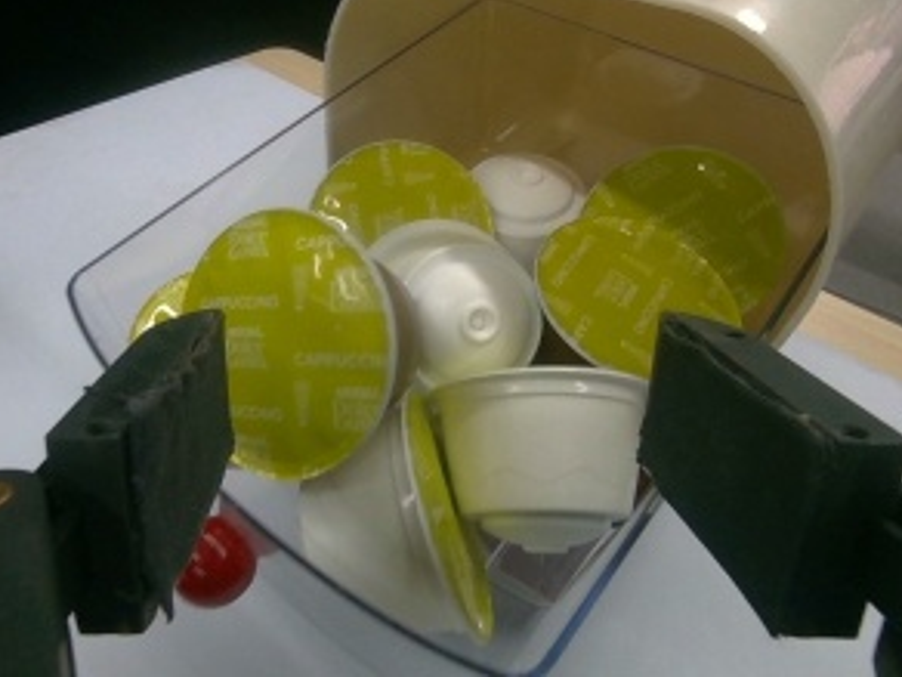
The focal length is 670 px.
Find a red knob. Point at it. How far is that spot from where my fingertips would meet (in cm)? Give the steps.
Where the fingertips would meet: at (428, 345), depth ≈ 11.2 cm
Red knob: at (217, 564), depth ≈ 12.7 cm
Ahead = object depth − fingertip depth = 12.7 − 11.2 = 1.5 cm
Right of the fingertips ≈ -3.9 cm
Down from the fingertips ≈ 4.2 cm
Total distance = √(ahead² + right² + down²) = √(1.5² + (-3.9)² + 4.2²) = 5.9 cm
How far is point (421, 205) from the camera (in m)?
0.182
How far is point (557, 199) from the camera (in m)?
0.191
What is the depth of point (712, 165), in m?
0.175
